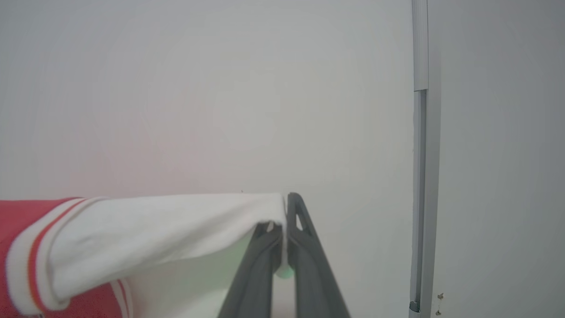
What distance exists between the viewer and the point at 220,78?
0.307 m

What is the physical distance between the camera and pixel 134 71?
0.292m

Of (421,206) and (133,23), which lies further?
(421,206)

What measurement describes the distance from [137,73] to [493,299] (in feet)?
2.279

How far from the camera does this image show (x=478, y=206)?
381 mm

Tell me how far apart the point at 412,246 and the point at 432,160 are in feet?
0.461

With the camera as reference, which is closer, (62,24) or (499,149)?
(62,24)

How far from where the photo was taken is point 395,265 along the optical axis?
0.368m

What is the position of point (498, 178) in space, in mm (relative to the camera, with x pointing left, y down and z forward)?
(-355, 32, 375)

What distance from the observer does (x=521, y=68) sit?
1.138 feet

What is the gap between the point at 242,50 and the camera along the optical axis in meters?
0.306

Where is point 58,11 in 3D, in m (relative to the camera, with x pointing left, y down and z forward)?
(0.291, -0.192, 0.280)

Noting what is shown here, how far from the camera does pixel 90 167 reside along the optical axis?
1.007 ft

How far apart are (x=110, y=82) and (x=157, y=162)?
118 mm

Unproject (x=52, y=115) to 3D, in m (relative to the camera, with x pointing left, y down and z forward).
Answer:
(0.306, -0.058, 0.294)

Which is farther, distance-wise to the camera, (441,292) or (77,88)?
(441,292)

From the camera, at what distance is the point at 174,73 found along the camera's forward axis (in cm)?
30.0

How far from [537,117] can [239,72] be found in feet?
1.563

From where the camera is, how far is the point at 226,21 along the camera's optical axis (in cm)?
29.9

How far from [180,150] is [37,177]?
0.699ft

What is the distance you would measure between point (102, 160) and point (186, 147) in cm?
11.5
